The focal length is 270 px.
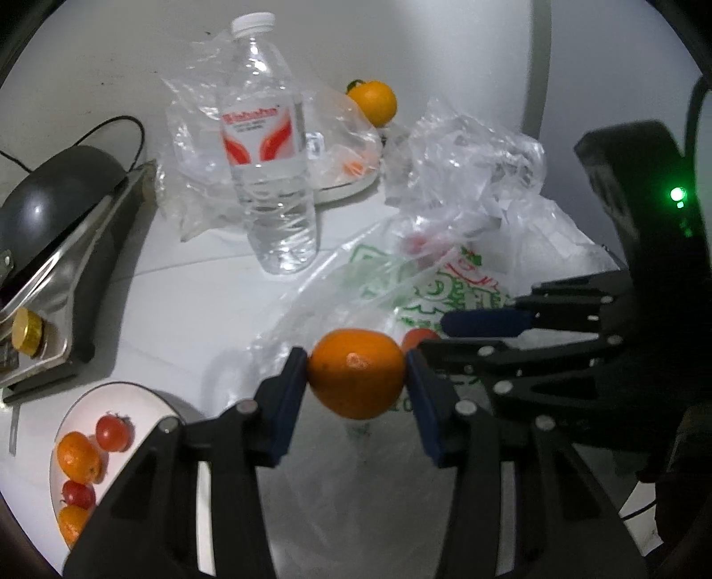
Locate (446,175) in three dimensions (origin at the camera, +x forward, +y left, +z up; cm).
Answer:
(20.3, -7.5, 9.2)

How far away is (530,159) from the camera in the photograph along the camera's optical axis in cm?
18.7

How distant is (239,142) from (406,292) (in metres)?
0.17

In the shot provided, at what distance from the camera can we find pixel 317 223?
308 millimetres

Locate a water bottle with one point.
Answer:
(266, 177)

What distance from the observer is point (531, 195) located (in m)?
0.22

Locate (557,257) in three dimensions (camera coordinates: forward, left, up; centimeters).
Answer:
(21.5, -20.2, 2.9)

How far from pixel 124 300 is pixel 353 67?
21.78 inches

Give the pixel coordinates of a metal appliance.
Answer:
[58,214]

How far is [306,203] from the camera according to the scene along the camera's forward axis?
223 millimetres

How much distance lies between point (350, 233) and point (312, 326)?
0.506 feet

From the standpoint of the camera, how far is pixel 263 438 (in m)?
0.07

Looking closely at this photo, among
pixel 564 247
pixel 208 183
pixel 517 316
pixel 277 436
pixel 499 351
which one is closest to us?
pixel 277 436

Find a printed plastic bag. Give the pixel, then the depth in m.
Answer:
(445, 290), 0.227 m

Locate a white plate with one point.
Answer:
(80,401)

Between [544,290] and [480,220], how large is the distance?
0.07m

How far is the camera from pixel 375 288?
0.670 ft

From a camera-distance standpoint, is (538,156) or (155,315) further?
(155,315)

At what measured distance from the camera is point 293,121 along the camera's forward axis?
0.532ft

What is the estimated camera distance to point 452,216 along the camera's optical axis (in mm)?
193

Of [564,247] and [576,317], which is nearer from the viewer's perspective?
[576,317]
